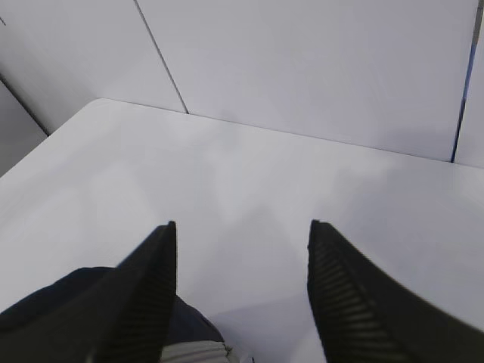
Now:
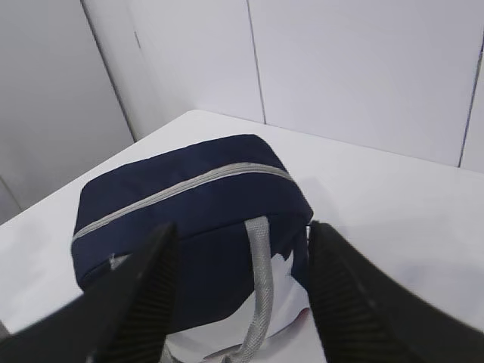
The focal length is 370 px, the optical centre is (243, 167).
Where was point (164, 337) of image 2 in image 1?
on the gripper
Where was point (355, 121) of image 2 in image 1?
[300, 107]
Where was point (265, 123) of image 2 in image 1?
[188, 113]
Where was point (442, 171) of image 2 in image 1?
[429, 171]
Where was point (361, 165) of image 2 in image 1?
[315, 173]
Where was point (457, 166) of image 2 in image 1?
[450, 161]
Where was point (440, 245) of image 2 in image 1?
hidden
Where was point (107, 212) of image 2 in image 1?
out of view
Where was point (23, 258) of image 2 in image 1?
out of view
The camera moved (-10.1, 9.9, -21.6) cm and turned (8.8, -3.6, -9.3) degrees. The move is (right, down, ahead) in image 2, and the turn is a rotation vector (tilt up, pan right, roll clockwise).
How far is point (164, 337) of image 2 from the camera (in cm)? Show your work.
Match in image 1: it moves with the camera, so can't triangulate
Depth by eye ≈ 10.4 cm
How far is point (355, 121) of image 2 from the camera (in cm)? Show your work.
Match in image 1: (300, 107)
Lens distortion: small
Corrected for the turn = (300, 107) rotated by (-8.8, 3.6, 9.3) degrees = (328, 176)
Disparity in y = 176 - 121 = 55 px
Pixels from centre = 176 - 167 = 9 px
Depth = (focal length * move down - pixels from centre * move ahead) / disparity = (370 * 9.9 - 9 * (-21.6)) / 55 = (3663 - (-194.4)) / 55 = 3857.4 / 55 = 70.1 cm
